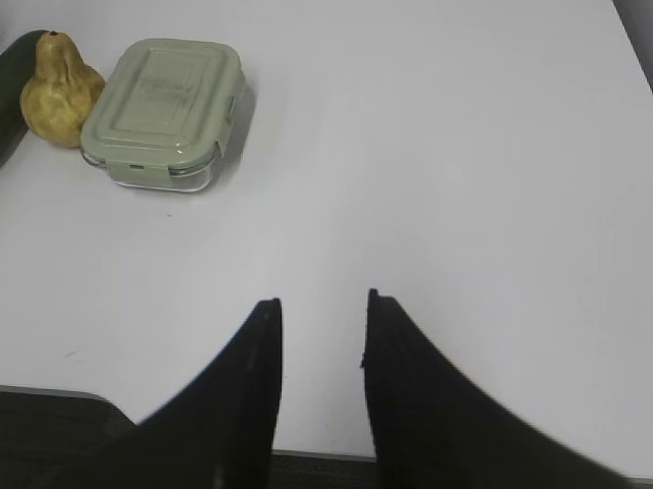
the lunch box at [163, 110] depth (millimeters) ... 383
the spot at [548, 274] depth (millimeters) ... 376
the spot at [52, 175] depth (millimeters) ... 421
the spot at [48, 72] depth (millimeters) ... 390
